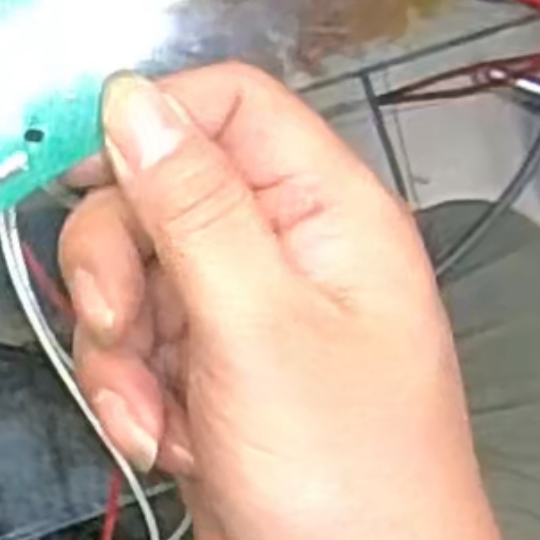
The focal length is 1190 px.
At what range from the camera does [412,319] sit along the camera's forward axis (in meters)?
0.259

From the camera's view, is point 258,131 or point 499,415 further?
point 499,415

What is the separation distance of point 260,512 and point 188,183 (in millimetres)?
69

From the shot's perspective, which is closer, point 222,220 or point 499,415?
point 222,220

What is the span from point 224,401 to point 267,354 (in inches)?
0.51

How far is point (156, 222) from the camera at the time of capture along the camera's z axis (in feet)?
0.831

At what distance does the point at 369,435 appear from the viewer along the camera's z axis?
247 mm

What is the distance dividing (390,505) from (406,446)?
0.012 m

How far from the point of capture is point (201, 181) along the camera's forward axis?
0.253 metres

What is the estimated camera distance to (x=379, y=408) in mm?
249

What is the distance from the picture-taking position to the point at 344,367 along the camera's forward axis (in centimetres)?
24.8

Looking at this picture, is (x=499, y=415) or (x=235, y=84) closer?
(x=235, y=84)

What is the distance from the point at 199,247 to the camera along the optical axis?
0.250m

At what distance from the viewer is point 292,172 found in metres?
0.266

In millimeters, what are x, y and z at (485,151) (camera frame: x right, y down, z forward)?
(217, -121, 1229)

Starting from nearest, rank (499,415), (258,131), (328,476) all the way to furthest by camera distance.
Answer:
(328,476), (258,131), (499,415)

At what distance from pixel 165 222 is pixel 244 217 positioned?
17 mm

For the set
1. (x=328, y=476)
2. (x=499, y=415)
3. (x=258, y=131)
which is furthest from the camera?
(x=499, y=415)

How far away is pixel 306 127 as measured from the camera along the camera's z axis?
27.1 centimetres

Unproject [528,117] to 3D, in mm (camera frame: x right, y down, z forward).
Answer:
(254, -152, 1199)

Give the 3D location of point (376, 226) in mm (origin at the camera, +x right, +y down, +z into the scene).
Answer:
(23, -10, 263)

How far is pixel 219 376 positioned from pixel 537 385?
1.309ft

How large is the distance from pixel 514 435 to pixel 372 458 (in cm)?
38.4
